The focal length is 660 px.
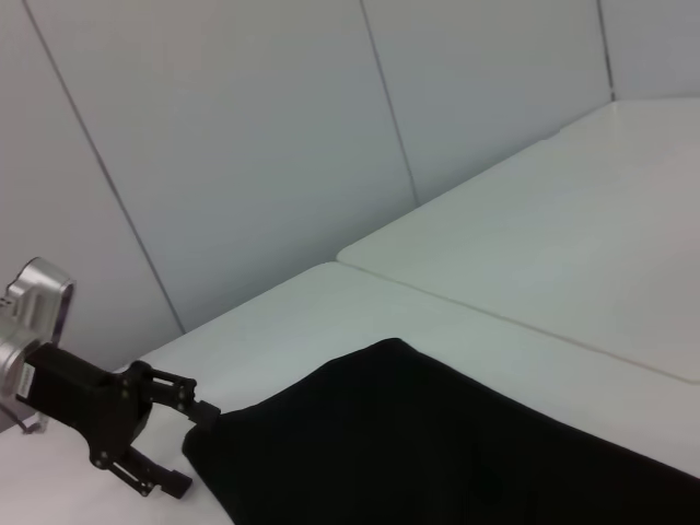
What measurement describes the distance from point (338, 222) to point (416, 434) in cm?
50.4

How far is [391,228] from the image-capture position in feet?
3.020

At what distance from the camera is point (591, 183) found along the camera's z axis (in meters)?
0.832

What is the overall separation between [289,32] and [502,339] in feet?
1.651

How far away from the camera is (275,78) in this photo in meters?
0.861

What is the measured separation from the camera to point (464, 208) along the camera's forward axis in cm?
89.9

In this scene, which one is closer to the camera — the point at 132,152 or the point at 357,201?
the point at 132,152

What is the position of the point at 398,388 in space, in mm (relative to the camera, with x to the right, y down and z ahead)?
(35, 104, 553)

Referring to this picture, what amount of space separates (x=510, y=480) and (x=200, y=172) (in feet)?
1.906

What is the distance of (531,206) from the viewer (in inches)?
32.62

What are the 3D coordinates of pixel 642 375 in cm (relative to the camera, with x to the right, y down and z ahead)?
(20.5, 8.0, 47.8)

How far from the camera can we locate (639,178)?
31.41 inches

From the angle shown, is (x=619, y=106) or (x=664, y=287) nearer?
(x=664, y=287)

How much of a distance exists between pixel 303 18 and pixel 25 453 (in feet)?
1.969

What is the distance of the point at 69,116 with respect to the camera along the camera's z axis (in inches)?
30.35

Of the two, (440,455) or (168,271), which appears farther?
(168,271)

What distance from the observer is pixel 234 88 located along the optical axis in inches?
33.17

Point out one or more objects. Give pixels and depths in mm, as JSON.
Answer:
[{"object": "black shirt", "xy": [438, 448], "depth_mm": 473}]
